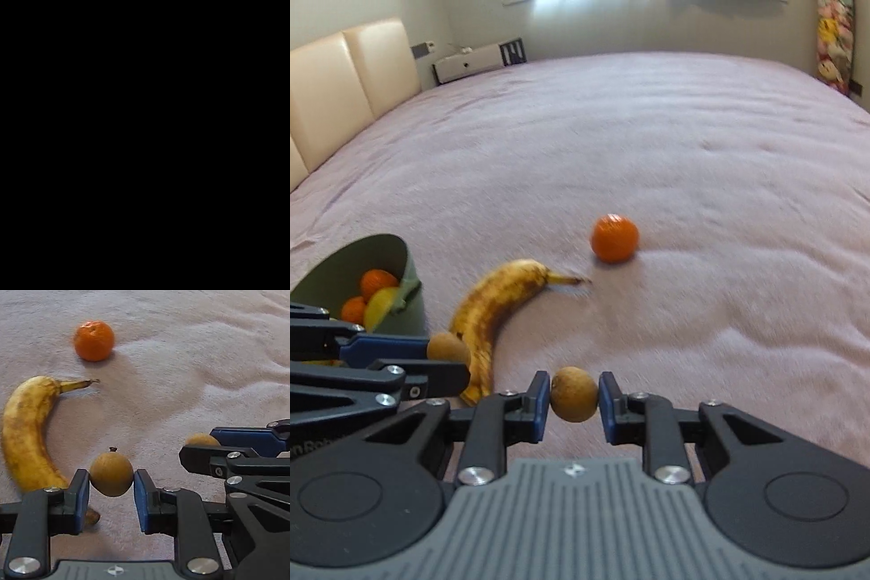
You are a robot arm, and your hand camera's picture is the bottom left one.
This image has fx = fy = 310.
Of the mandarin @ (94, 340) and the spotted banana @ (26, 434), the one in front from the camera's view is the spotted banana.
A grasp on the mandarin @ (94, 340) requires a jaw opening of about 47 millimetres.
